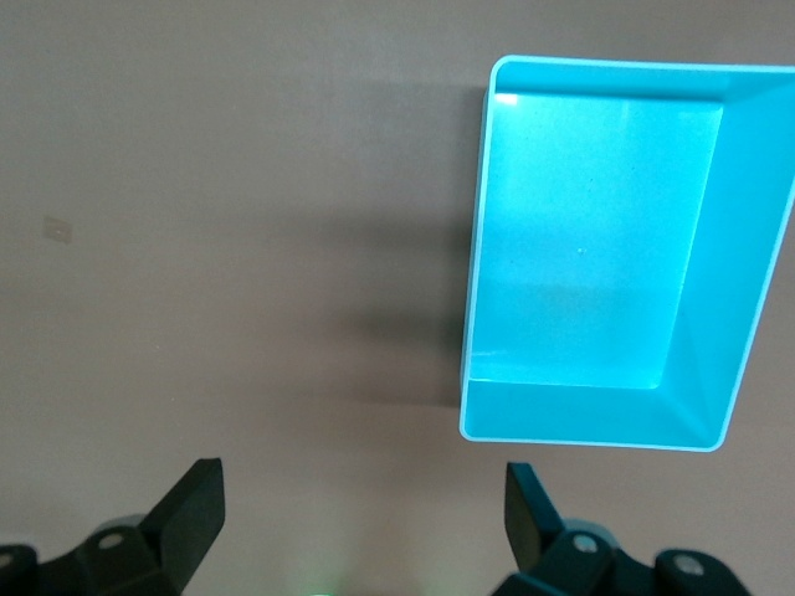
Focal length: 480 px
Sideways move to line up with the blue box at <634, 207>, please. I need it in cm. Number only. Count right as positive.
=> +24.3
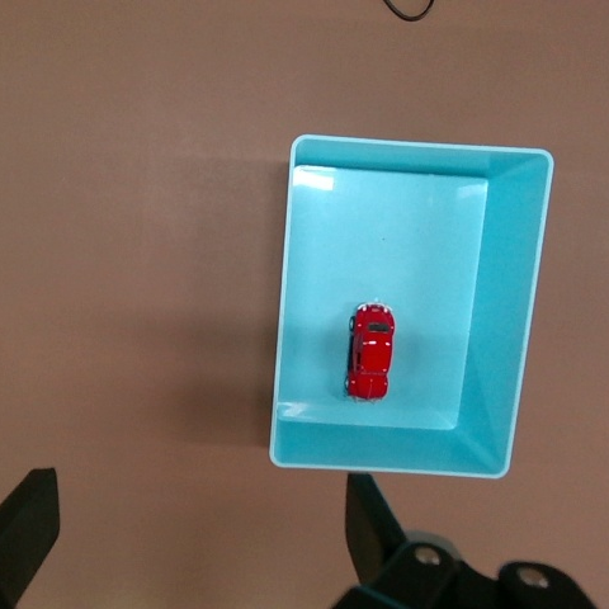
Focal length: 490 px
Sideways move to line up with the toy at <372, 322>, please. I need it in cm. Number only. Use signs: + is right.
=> +15.7
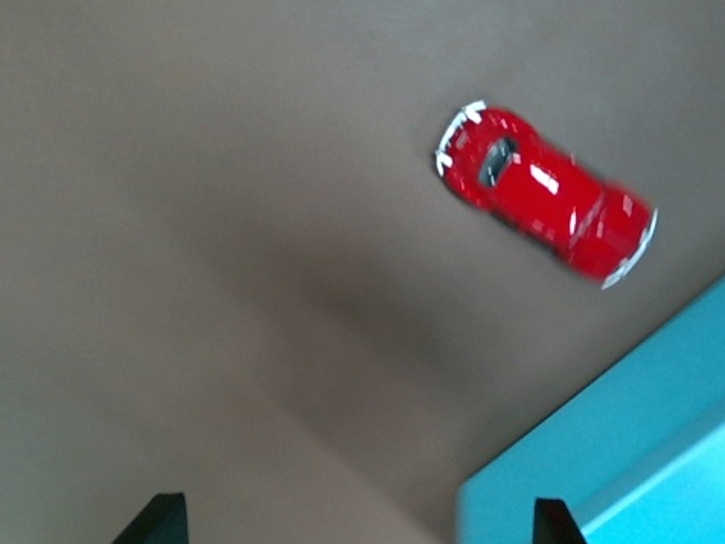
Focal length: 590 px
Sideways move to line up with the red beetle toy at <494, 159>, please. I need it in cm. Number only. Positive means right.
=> +5.3
